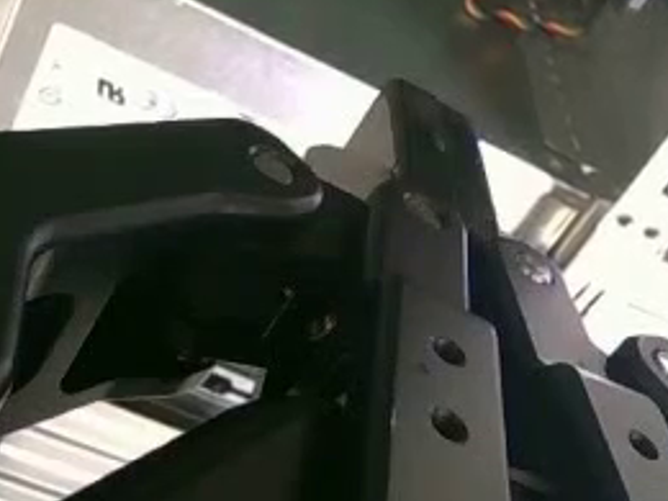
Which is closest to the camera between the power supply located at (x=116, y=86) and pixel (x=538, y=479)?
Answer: Pixel (x=538, y=479).
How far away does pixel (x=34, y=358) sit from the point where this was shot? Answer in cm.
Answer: 9.3 centimeters.
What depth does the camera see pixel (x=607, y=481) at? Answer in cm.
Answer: 8.5 centimeters.
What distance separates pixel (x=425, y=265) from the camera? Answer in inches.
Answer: 4.2 inches.
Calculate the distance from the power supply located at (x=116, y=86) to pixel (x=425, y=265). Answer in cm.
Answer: 13.2 centimeters.
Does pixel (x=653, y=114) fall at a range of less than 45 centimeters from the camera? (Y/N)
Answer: Y.
